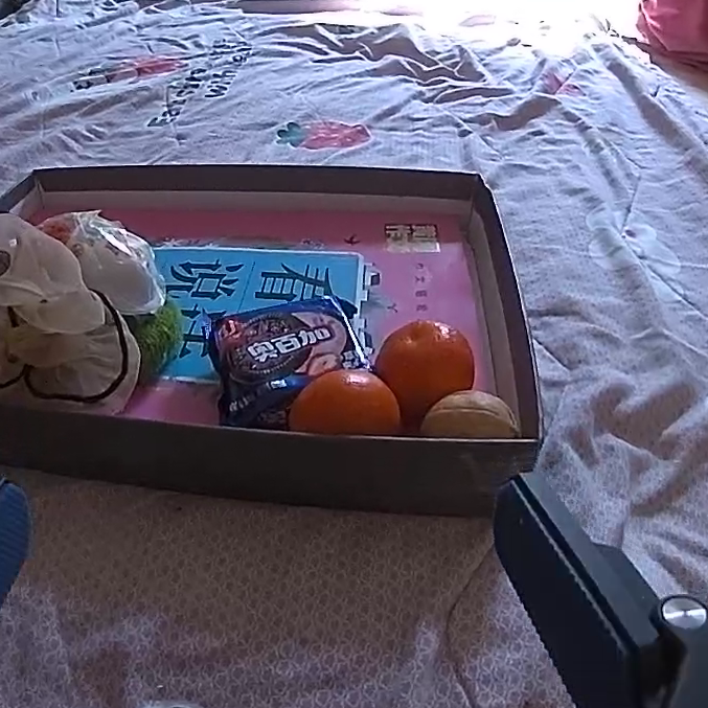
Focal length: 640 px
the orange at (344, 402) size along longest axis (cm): 4
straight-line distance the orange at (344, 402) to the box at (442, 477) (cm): 4
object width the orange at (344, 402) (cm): 2
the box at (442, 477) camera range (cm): 21
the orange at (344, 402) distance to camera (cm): 21
